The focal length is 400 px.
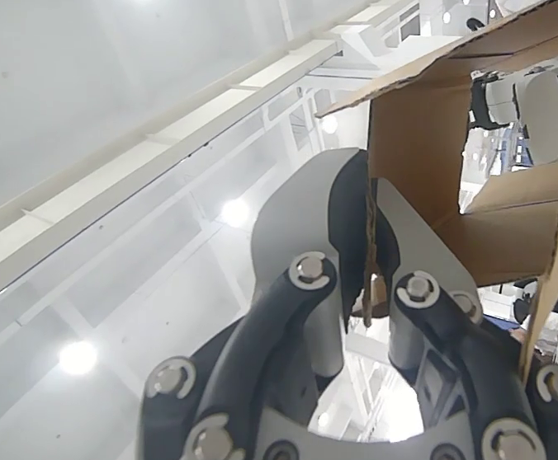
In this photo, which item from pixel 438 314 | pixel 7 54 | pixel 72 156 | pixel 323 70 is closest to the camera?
pixel 438 314

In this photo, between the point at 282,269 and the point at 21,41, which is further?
the point at 21,41

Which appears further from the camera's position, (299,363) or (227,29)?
(227,29)

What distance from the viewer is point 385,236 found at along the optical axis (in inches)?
4.29

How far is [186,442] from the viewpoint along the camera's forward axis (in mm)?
74

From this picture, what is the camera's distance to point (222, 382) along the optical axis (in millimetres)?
77

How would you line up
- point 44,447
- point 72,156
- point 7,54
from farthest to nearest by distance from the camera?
point 44,447 > point 72,156 > point 7,54

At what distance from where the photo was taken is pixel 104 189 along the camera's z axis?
5.39 meters

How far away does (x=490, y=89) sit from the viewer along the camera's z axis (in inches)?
11.19

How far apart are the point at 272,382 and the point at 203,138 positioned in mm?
6235

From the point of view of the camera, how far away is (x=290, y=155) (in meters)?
8.48

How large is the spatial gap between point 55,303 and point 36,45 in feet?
11.10

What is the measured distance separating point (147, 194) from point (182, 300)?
214.2cm

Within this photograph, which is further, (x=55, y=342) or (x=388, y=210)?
(x=55, y=342)

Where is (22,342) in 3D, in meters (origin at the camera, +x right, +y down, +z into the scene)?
(-3.316, 1.453, 5.936)

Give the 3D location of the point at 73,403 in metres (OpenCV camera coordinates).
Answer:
(-3.032, 2.571, 6.737)

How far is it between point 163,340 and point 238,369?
7880 mm

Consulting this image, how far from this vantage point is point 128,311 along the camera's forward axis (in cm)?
686.7

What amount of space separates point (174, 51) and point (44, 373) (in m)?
5.01

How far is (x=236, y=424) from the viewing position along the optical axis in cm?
7.1

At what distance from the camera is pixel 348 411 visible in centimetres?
847.1

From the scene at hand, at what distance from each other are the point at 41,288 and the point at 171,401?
21.461ft

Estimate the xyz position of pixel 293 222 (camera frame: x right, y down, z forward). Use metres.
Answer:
(0.004, -0.002, 0.108)
